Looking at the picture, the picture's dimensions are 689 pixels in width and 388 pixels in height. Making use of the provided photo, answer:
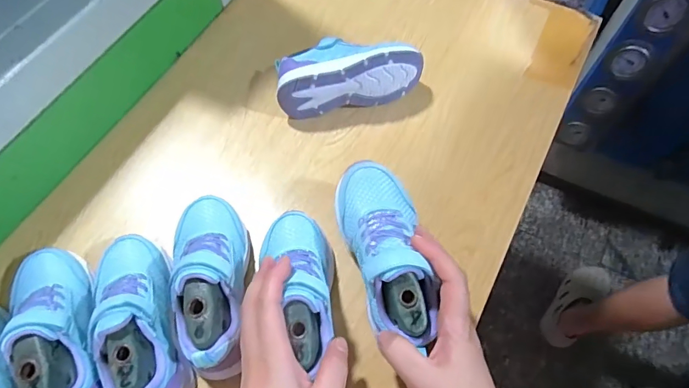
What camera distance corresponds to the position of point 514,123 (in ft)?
1.70

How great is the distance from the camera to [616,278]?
121.2cm

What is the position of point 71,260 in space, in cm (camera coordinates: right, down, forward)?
(-26.6, 6.5, 40.6)

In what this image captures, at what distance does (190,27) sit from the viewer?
0.57 metres

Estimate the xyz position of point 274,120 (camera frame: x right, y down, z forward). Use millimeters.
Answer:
(-86, -89, 523)

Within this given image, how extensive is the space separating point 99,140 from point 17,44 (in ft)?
0.41

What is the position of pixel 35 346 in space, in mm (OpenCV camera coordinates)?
(-237, 117, 318)

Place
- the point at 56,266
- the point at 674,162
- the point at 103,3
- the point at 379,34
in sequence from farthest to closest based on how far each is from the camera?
the point at 674,162 → the point at 379,34 → the point at 103,3 → the point at 56,266

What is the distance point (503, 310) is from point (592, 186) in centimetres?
42.8

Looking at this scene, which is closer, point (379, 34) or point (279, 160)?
point (279, 160)

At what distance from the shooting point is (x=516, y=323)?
3.829ft

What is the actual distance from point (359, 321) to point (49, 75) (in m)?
0.39

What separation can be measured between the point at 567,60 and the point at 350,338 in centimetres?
44.4

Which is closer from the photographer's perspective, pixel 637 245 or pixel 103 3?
pixel 103 3

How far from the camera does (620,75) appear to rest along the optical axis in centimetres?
88.8

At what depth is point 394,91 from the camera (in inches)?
20.40

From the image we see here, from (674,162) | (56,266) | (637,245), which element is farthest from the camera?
(637,245)

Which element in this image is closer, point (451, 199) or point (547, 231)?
point (451, 199)

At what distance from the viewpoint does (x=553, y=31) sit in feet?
1.90

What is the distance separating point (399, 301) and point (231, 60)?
0.40m

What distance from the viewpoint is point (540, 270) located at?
1220 mm

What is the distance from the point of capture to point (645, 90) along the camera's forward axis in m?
0.91

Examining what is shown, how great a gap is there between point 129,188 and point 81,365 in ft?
0.67
